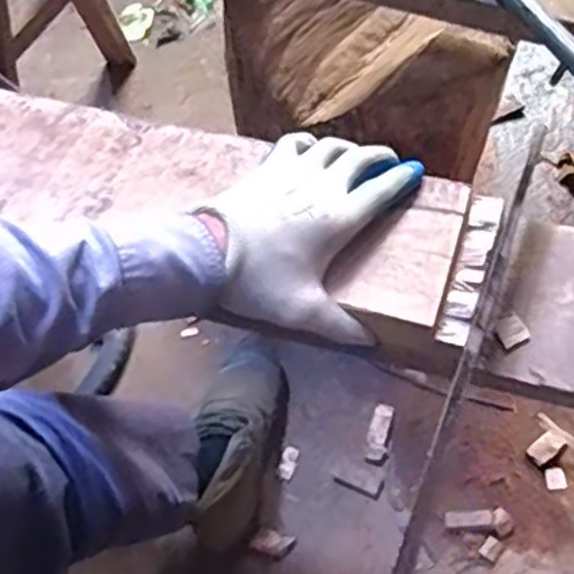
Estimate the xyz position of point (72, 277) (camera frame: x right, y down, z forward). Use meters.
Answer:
(-0.111, -0.005, 0.406)

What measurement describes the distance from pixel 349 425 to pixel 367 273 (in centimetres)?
50.8

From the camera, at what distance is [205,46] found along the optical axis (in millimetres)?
1322

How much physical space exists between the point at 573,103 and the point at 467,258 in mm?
833

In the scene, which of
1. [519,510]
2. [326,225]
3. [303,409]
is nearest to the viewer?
[326,225]

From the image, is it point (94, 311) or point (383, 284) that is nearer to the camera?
point (94, 311)

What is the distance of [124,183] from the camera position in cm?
56.1

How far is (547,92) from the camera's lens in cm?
122.5

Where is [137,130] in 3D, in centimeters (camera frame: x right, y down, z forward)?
(-11.3, -11.9, 58.7)

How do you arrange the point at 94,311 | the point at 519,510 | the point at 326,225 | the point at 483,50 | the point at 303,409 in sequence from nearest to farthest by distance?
the point at 94,311, the point at 326,225, the point at 483,50, the point at 519,510, the point at 303,409

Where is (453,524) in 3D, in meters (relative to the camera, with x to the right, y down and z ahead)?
(0.198, 0.281, 0.888)

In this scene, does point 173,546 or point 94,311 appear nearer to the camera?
point 94,311

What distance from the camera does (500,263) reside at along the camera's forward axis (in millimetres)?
511

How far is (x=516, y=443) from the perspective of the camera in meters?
0.937

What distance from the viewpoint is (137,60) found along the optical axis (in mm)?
1353

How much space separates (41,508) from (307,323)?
8.72 inches

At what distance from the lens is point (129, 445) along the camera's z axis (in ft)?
2.319

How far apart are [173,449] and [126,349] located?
0.319 metres

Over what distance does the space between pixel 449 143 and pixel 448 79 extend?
11.2cm

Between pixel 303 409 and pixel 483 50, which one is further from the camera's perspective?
pixel 303 409

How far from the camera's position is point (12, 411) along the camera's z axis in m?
0.541

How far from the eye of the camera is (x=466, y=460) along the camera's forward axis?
933 millimetres

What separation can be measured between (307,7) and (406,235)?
48.7 cm
